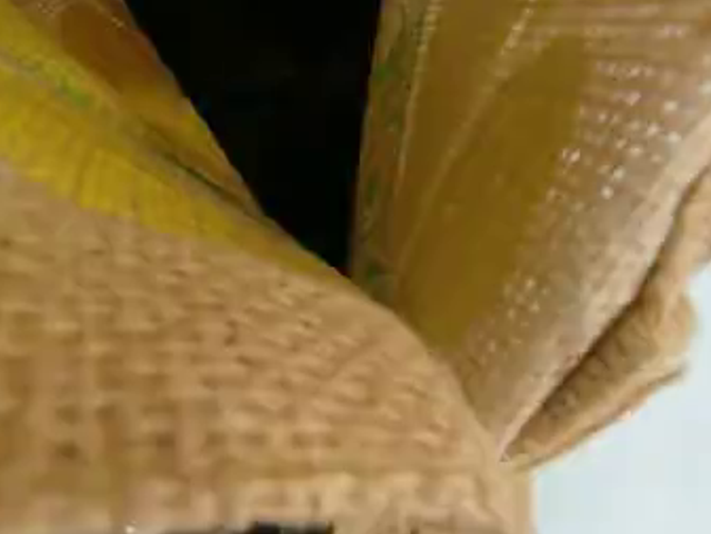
Quick one: depth of point (680,475)? Measure in cm.

102.4

Camera-to-point (661,501) range? Measure in cm.

103.5

Is point (618,450) less than 50cm out from the lens? Return a boolean.

false

i need the depth for point (646,488)
Measure in cm.

102.1

From this vantage point, how far off is point (676,513)? Measure in cm.

104.7

